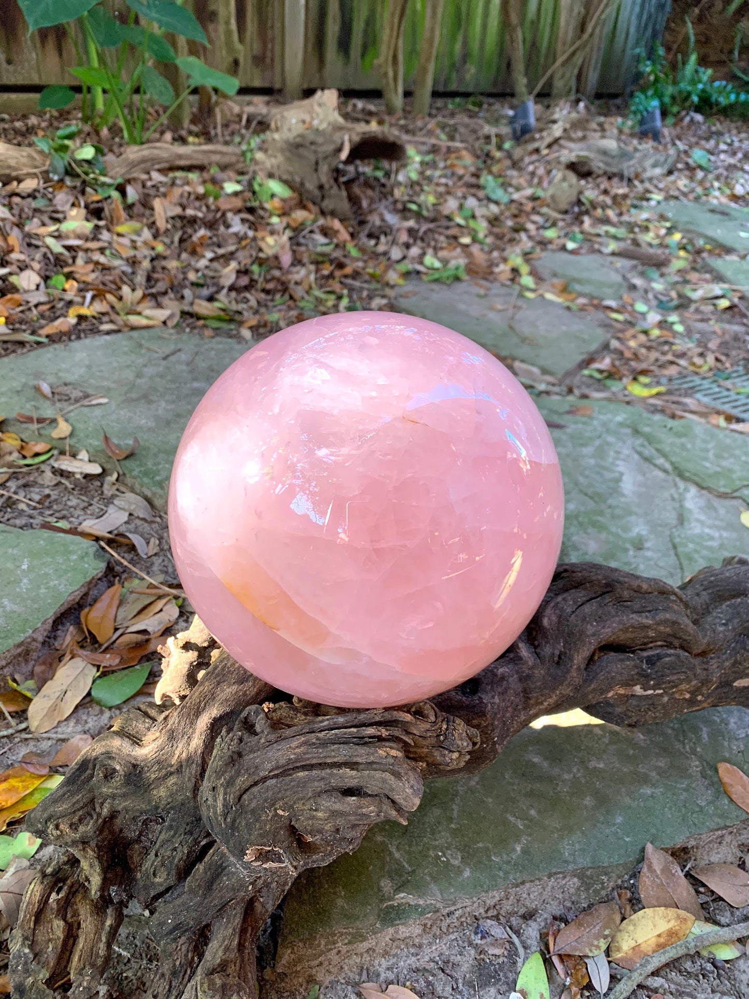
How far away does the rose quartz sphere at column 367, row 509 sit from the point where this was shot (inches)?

The estimated depth of the rose quartz sphere at column 367, row 509 from the camera is 20.6 in.

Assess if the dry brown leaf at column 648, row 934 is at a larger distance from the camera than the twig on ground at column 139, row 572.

no

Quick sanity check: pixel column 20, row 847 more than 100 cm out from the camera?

no

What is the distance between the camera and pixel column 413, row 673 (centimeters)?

The camera sees pixel column 413, row 673 at a depth of 55.5 cm.

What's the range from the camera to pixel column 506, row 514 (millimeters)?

Along the camera's viewing axis, pixel column 506, row 514 is 544 mm out.

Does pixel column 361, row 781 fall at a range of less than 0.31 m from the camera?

no

